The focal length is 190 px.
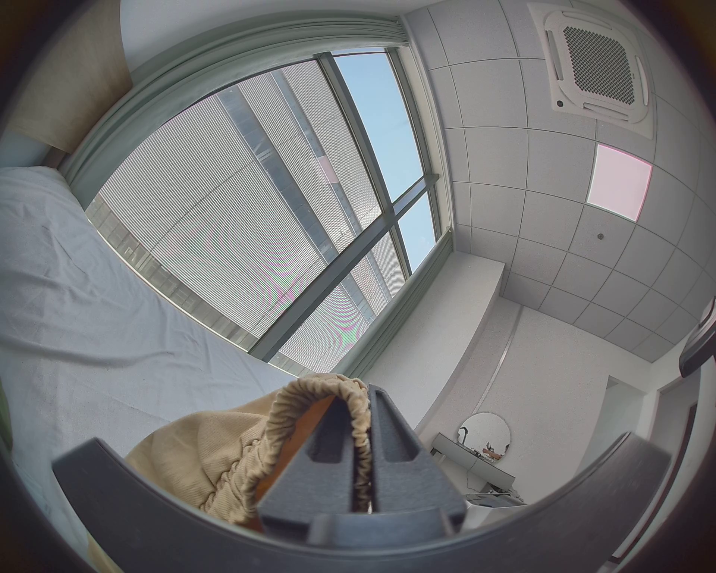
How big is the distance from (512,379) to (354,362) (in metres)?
2.09

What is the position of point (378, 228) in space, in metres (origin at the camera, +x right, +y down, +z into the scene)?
(0.188, -0.531, 1.681)

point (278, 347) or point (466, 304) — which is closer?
point (278, 347)

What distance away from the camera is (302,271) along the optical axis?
1.39 metres

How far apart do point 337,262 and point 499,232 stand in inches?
78.58

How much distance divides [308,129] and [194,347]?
1403 mm

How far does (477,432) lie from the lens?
66.32 inches

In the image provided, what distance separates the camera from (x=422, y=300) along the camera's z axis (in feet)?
7.87

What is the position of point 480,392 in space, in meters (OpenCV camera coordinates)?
(1.577, 1.348, 2.016)

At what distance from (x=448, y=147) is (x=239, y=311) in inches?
96.52

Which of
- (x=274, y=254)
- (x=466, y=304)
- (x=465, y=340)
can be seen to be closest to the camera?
(x=274, y=254)

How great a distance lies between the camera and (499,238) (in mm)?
2014

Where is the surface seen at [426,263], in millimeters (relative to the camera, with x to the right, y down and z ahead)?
(850, -296, 2273)

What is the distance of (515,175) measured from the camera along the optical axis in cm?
137.0

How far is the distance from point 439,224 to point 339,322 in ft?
6.40

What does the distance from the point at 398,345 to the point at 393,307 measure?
46.8cm

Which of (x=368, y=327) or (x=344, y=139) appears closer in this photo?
(x=344, y=139)

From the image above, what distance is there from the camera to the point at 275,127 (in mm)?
893

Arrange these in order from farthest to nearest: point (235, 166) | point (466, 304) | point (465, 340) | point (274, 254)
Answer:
point (466, 304) > point (465, 340) > point (274, 254) > point (235, 166)

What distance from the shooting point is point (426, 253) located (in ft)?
8.27

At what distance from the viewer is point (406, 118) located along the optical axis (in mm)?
1597

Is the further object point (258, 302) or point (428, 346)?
point (428, 346)

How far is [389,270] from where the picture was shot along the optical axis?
2026 millimetres
